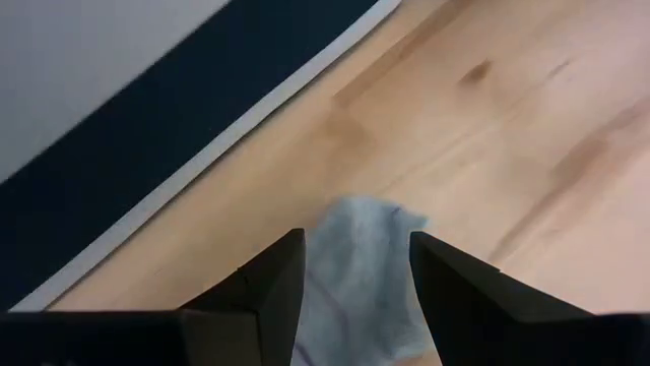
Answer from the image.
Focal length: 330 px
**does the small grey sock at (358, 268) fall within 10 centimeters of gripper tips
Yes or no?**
Yes

